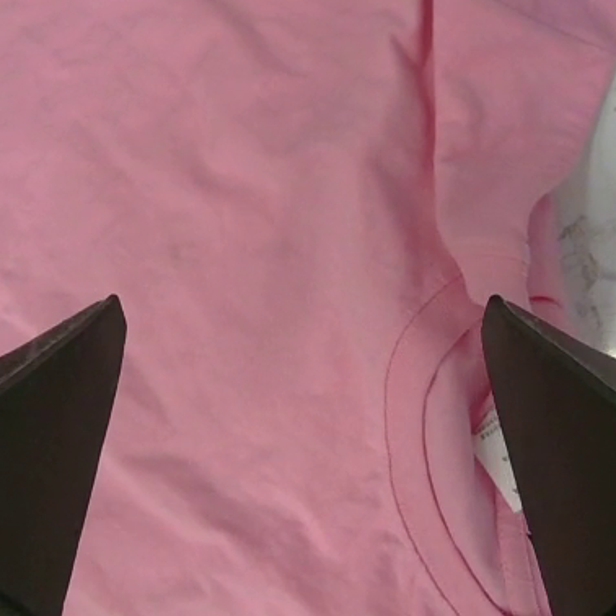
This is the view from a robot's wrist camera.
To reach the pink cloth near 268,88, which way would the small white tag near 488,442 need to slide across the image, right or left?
left
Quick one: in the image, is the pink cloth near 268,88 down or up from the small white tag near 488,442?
up
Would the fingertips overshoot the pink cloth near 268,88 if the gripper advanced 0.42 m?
yes
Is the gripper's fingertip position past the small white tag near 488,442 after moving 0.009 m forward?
no
